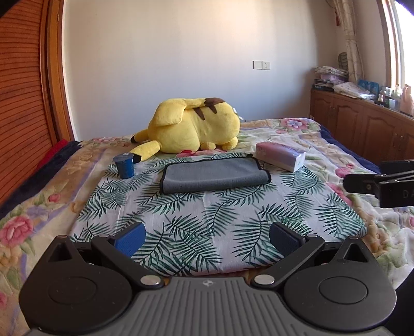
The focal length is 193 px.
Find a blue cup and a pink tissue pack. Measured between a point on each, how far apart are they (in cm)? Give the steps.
Blue cup: pixel (125, 165), depth ≈ 53.1 cm
Pink tissue pack: pixel (280, 156), depth ≈ 56.5 cm
Difference in the image plane ≈ 46.8 cm
Depth difference = 56.5 − 53.1 = 3.4 cm
Total distance = √(difference in the image plane² + depth difference²) = √(46.8² + 3.4²) = 46.9 cm
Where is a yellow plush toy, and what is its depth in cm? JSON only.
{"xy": [191, 129], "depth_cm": 72.9}
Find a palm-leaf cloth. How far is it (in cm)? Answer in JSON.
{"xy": [207, 220], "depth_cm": 38.6}
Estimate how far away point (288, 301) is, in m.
0.047
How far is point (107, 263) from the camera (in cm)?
7.2
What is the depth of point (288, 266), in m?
0.067
